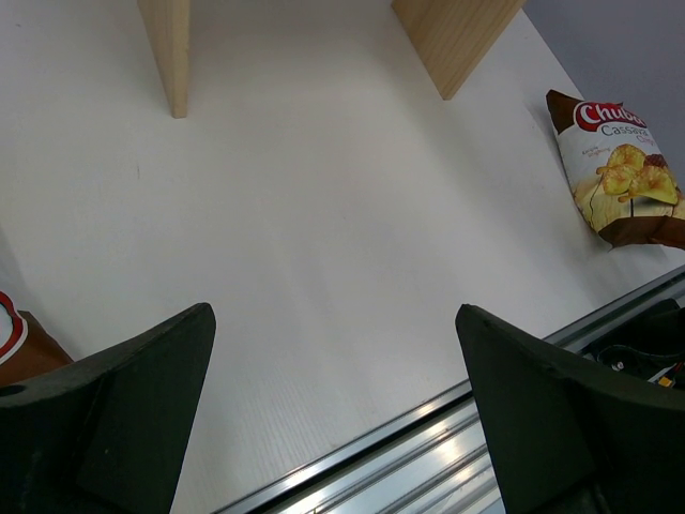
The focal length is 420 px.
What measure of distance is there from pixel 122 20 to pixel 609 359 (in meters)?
0.712

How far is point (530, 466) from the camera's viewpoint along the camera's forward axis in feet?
0.313

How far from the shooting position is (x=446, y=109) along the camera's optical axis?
615 millimetres

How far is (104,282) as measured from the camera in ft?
1.189

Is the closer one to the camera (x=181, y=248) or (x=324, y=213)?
(x=181, y=248)

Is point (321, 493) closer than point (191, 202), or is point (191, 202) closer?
point (321, 493)

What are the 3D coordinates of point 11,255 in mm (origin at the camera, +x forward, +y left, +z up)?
(346, 279, 5)

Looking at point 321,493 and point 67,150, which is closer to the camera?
point 321,493

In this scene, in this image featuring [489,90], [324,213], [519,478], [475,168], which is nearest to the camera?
[519,478]

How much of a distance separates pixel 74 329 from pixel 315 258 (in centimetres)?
22.4

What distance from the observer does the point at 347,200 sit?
0.486m

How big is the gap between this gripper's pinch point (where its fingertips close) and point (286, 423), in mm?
255

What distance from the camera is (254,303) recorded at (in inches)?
15.74

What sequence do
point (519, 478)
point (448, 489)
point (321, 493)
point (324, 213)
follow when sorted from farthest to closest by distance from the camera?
1. point (324, 213)
2. point (448, 489)
3. point (321, 493)
4. point (519, 478)

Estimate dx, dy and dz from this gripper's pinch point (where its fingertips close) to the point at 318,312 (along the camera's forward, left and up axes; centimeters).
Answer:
(26.9, 2.4, -3.2)

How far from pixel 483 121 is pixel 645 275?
33.5 cm

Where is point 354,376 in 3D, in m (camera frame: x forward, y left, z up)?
(0.405, -0.010, -0.112)

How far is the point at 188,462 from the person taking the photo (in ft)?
1.083

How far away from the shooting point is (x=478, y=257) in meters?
0.519

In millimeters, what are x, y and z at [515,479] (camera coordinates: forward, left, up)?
(103, -43, -55)

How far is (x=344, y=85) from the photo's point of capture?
1.845ft

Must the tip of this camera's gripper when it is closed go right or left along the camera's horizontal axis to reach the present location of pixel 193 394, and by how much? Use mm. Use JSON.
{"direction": "left", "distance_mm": 44}

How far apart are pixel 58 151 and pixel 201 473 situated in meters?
0.324

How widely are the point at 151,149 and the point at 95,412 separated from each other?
41.0 centimetres

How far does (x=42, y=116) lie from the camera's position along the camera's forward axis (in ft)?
1.322

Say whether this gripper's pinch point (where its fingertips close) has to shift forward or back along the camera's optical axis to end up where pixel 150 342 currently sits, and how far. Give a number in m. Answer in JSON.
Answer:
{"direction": "back", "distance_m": 0.045}

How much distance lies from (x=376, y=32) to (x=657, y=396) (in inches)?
26.57
